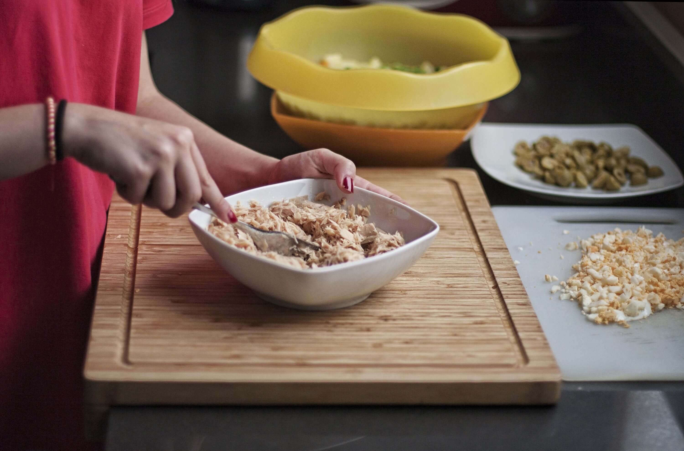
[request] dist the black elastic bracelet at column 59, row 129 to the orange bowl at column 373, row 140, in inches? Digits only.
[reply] 16.7
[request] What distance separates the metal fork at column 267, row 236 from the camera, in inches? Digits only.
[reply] 30.7
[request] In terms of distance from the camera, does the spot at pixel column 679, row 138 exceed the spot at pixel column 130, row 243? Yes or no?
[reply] yes
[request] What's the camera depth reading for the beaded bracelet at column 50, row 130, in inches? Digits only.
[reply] 26.2
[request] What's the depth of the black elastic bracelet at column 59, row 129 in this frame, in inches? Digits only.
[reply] 26.2
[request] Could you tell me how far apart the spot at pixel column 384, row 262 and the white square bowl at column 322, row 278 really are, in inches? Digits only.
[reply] 2.1
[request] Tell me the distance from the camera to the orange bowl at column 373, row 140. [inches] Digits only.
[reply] 40.0
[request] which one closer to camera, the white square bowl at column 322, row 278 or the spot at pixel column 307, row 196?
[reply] white square bowl at column 322, row 278
